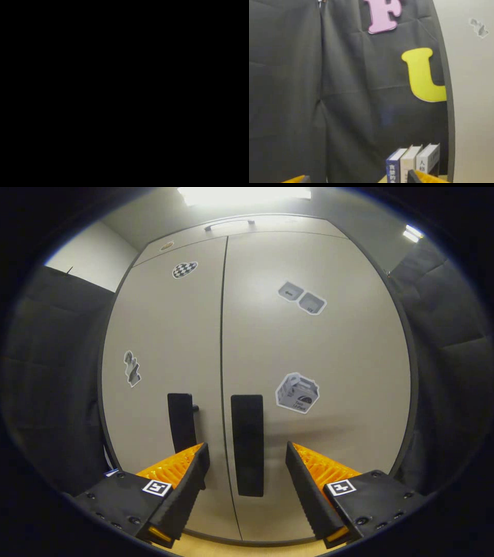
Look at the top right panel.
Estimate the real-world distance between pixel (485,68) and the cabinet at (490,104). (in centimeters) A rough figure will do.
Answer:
10
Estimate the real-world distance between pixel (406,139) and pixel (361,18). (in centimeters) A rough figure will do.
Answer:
93
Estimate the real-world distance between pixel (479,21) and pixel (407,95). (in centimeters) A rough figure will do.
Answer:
70
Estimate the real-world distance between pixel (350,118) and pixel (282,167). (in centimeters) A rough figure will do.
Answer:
53
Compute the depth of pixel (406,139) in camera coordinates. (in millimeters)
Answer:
1077
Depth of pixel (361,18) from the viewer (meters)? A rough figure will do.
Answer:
1.19
